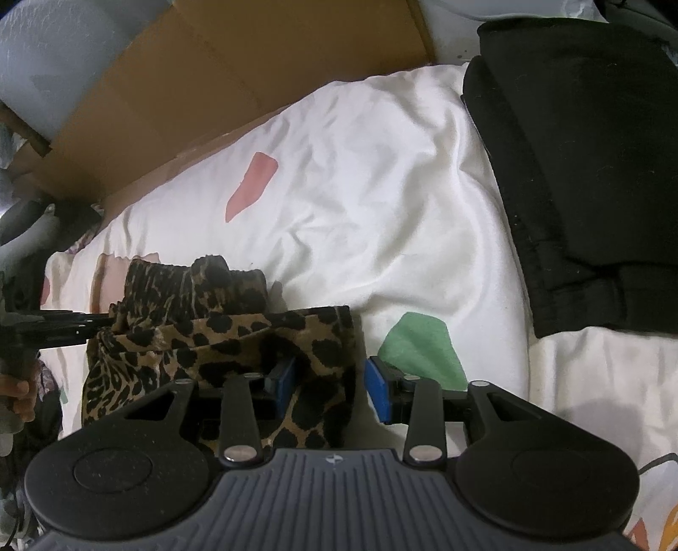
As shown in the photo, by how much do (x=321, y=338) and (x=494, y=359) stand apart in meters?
0.088

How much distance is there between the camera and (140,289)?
0.223 m

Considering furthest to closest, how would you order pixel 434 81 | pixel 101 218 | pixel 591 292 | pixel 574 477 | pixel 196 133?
pixel 101 218 > pixel 196 133 > pixel 434 81 > pixel 591 292 > pixel 574 477

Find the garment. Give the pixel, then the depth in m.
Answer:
(191,334), 0.142 m

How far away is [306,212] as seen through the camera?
245 millimetres

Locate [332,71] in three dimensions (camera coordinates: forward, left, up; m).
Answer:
(0.283, 0.013, 0.241)

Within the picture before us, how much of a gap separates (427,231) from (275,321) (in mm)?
109

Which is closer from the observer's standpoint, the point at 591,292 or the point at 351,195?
the point at 591,292

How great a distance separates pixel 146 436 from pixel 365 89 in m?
0.299

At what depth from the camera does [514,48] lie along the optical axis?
0.550 feet

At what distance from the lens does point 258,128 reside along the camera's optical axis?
33.1 centimetres

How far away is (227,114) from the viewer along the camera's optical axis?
0.354 meters

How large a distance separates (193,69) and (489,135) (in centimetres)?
34.4

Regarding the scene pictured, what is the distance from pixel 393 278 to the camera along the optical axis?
0.191 meters

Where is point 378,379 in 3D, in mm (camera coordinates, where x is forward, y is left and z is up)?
(112, -12, -32)

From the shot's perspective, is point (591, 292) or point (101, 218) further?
point (101, 218)

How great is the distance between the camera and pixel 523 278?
0.528ft

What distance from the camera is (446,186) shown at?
0.198 metres
